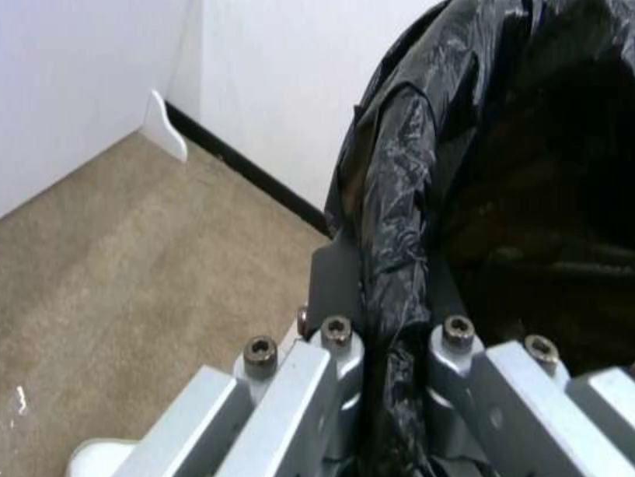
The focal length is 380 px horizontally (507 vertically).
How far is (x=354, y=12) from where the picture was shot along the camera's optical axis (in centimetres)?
101.2

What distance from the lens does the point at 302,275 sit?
106.3cm

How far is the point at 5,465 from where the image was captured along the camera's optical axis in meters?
0.508

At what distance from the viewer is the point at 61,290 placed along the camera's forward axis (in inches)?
27.14

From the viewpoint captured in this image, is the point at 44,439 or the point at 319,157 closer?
the point at 44,439

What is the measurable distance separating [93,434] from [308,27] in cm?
86.0

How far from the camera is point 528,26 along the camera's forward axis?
0.144 metres

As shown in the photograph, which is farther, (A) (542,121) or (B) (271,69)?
(B) (271,69)

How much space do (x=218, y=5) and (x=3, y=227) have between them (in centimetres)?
64.9

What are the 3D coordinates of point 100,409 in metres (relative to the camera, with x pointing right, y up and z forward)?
(-0.337, -0.200, 0.603)

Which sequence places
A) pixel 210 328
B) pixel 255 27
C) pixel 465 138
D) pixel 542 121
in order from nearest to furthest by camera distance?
pixel 465 138, pixel 542 121, pixel 210 328, pixel 255 27

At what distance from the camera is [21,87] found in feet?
2.033

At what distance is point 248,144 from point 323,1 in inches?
15.09

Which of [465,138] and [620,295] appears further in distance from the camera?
[620,295]

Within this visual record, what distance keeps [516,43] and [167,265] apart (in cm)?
81.4

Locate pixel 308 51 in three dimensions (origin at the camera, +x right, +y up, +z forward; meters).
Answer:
(-0.022, 0.393, 1.062)

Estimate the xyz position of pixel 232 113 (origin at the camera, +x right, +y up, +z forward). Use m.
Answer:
(-0.253, 0.282, 1.151)

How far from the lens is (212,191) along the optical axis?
3.552 feet

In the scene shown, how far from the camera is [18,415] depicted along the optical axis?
21.57 inches

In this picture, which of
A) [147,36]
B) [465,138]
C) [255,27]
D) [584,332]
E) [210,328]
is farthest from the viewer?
[255,27]

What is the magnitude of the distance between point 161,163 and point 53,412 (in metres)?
0.585

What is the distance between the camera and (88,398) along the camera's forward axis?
23.74 inches

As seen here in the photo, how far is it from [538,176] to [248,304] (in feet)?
2.540
